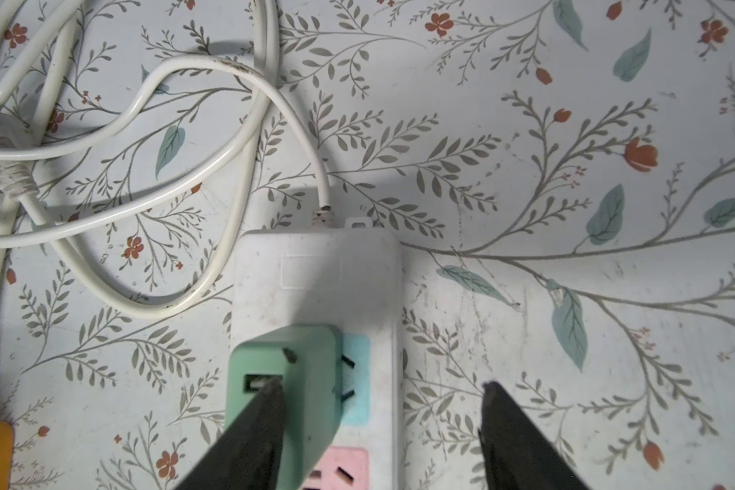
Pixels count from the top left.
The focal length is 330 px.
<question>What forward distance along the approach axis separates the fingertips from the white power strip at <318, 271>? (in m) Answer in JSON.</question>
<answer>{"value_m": 0.060}</answer>
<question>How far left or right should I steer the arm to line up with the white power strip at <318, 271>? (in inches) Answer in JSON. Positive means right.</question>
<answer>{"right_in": -1.1}</answer>
